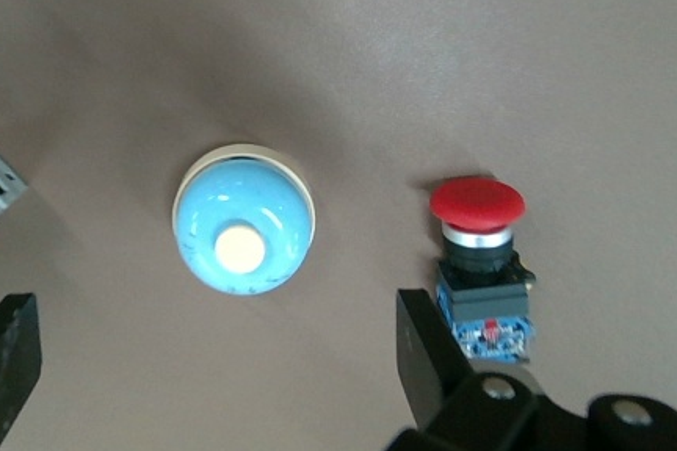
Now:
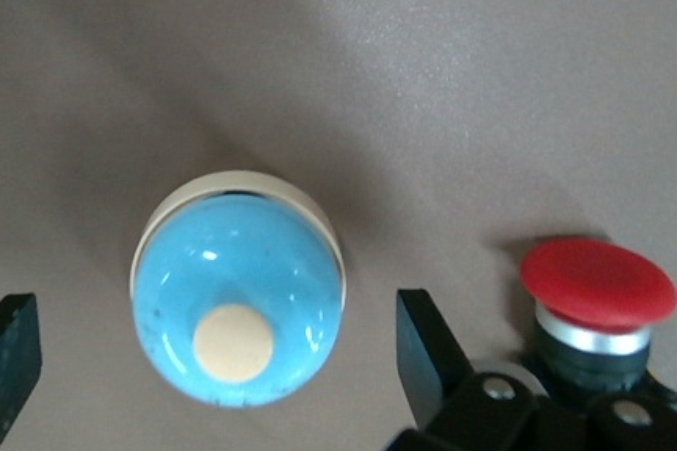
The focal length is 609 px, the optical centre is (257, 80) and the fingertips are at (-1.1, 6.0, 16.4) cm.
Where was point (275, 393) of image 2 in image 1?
[269, 283]
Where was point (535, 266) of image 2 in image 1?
[440, 198]
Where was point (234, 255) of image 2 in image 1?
[239, 197]
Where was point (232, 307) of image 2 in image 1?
[238, 227]
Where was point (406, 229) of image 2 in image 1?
[356, 178]
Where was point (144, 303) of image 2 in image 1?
[183, 230]
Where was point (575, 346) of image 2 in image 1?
[464, 245]
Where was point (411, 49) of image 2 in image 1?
[351, 55]
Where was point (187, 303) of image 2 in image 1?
[210, 228]
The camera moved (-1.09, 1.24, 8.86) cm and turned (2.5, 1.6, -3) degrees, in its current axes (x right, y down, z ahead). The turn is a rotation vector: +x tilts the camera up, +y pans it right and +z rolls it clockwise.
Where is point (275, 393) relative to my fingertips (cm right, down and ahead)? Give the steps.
Match in image 1: (269, 283)
Lens distortion: small
With the camera's turn undone = (269, 283) rotated by (-2.5, -1.6, 3) degrees = (241, 313)
Parallax in y = 313 - 393 = -80 px
Pixels from centre = 313 - 80 = 233 px
Depth = (focal length * move down - pixels from centre * move ahead) / parallax = (609 * 1.24 - 233 * 8.86) / (-80) = (755.16 - 2064.38) / (-80) = -1309.22 / (-80) = 16.4 cm
Right of the camera = (x - centre x) * depth / focal length = (275 - 257) * 16.4 / 609 = 0.5 cm
Down from the camera = (y - centre y) * depth / focal length = (393 - 80) * 16.4 / 609 = 8.4 cm
Offset = (right, down, depth) - fingertips = (0.5, 8.4, 16.4) - (-1.1, 6.0, 16.4) = (1.6, 2.4, 0.0) cm
If I closed now, would that point be between the fingertips? no
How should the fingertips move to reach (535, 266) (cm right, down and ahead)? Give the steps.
Match in image 1: (440, 198)
Lens distortion: small
With the camera's turn undone = (440, 198) rotated by (-2.5, -1.6, 3) degrees = (416, 234)
Parallax in x = 416 - 535 = -119 px
Pixels from centre = 416 - 257 = 159 px
Depth = (focal length * move right - pixels from centre * move ahead) / parallax = (609 * (-1.09) - 159 * 8.86) / (-119) = (-663.81 - 1408.74) / (-119) = -2072.55 / (-119) = 17.4 cm
Right of the camera = (x - centre x) * depth / focal length = (535 - 257) * 17.4 / 609 = 7.9 cm
Down from the camera = (y - centre y) * depth / focal length = (266 - 80) * 17.4 / 609 = 5.3 cm
Offset = (right, down, depth) - fingertips = (7.9, 5.3, 17.4) - (-1.1, 6.0, 16.4) = (9.0, -0.7, 1.0) cm
If I closed now, would that point be between the fingertips? no
